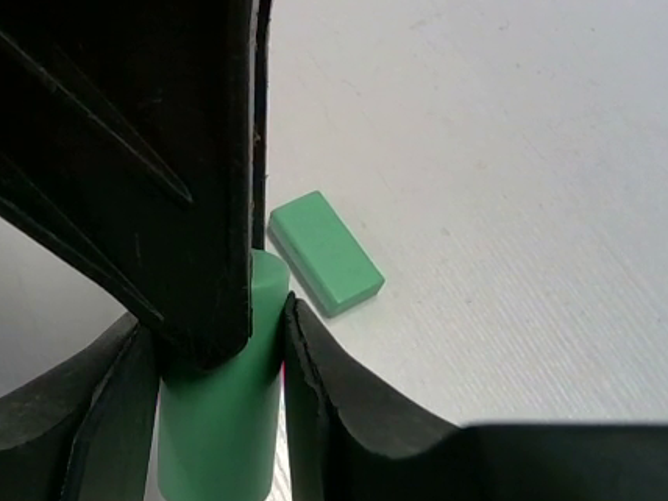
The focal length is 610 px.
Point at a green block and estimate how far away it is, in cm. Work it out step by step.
Position in the image: (333, 267)
Edges: (289, 203), (358, 303)
Apparent span = √((358 - 289)² + (303 - 203)²) = 121 px
True span ≈ 6.1 cm
Depth = focal length · true span / apparent span = 610 · 6.1 / 121 = 30.8 cm
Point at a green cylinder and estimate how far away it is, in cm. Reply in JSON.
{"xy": [219, 415], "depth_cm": 13.5}
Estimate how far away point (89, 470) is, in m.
0.08
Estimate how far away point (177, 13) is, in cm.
9.5
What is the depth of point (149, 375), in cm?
12.0
